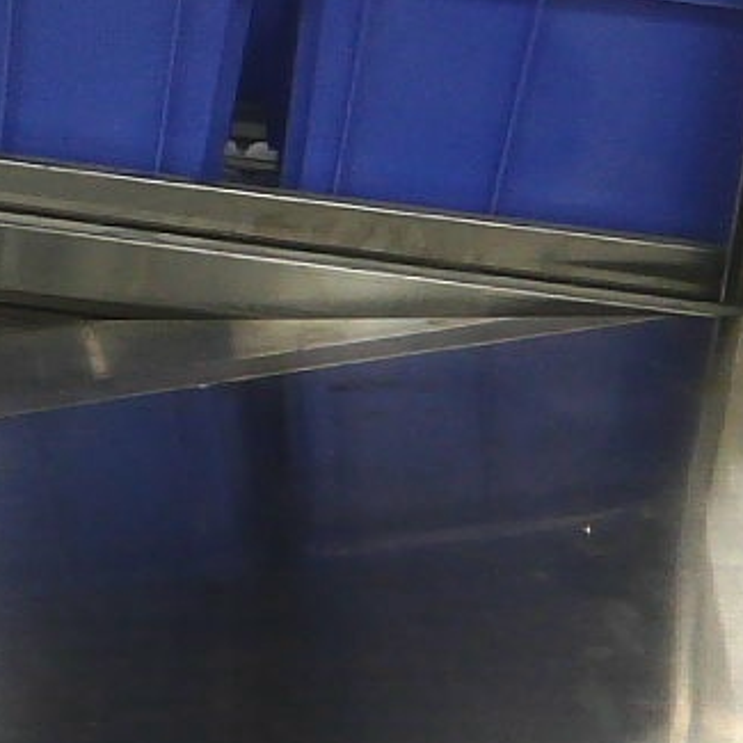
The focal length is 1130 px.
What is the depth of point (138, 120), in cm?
70.0
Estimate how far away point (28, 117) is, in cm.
70.6
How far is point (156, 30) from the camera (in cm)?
67.9
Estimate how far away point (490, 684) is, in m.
0.324
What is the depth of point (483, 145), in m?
0.702
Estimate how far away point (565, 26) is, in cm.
67.5
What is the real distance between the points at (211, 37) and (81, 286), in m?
0.174
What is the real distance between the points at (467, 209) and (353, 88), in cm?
10.5
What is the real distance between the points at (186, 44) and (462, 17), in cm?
16.6
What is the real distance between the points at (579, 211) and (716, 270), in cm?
9.0
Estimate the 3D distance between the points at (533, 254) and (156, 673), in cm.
45.9
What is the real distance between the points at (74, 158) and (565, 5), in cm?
30.8
